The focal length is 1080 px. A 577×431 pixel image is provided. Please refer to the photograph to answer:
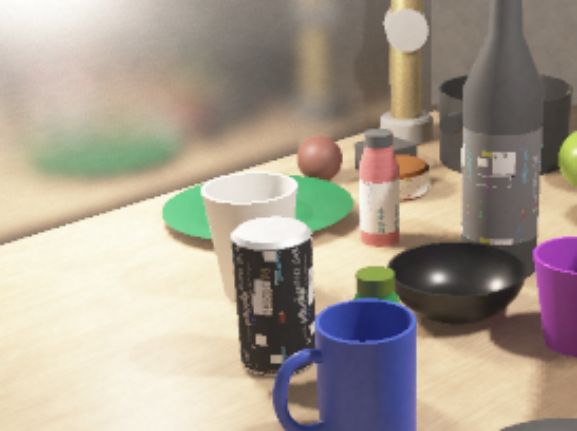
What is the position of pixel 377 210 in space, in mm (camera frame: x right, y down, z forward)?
(94, -5, 1150)

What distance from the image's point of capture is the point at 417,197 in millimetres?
1294

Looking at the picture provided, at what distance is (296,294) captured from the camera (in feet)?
2.891

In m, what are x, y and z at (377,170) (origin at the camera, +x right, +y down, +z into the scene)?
(0.093, -0.047, 1.135)

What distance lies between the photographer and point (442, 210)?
1.259 meters

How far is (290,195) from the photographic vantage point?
3.340 ft

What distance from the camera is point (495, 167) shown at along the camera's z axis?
3.351ft

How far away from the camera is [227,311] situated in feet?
3.386

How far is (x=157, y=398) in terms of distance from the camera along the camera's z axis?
88.4 cm

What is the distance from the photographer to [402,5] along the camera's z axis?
56.93 inches
